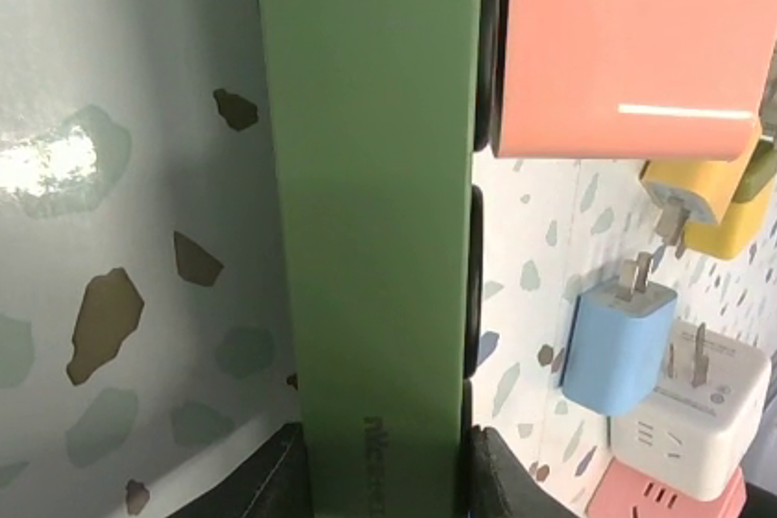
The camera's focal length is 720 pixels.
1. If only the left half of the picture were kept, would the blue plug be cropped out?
yes
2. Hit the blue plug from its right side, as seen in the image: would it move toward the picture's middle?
yes
